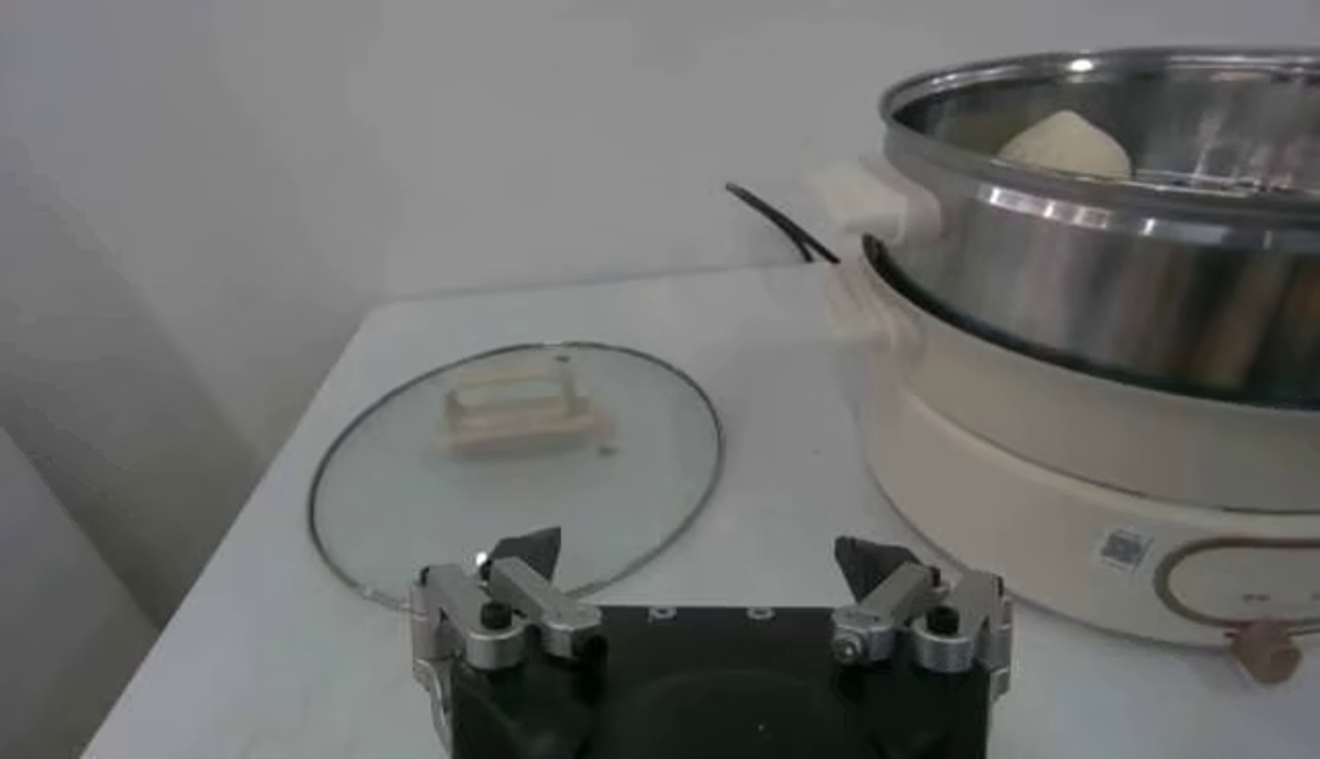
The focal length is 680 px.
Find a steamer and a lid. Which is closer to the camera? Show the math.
Steamer: at (1114, 331), depth ≈ 24.7 cm
Lid: at (518, 465), depth ≈ 44.4 cm
Compare the depths: 24.7 < 44.4
Answer: steamer
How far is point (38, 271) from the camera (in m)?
0.630
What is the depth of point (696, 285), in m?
0.649
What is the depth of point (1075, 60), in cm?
41.3
